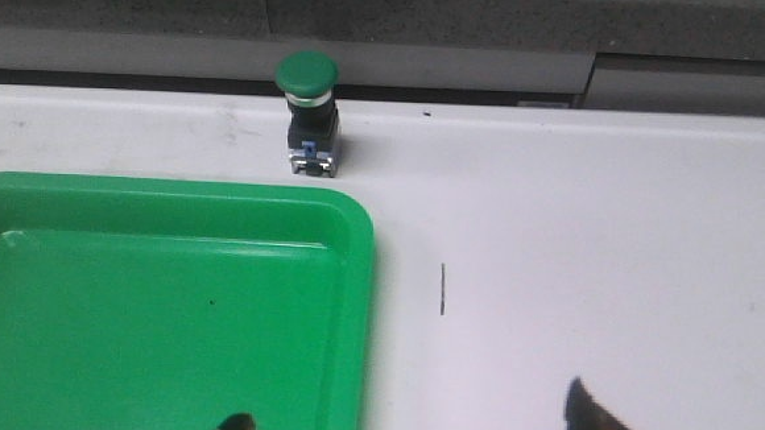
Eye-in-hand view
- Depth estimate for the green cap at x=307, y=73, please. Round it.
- roughly 39 cm
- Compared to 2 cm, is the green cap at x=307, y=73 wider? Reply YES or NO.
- YES
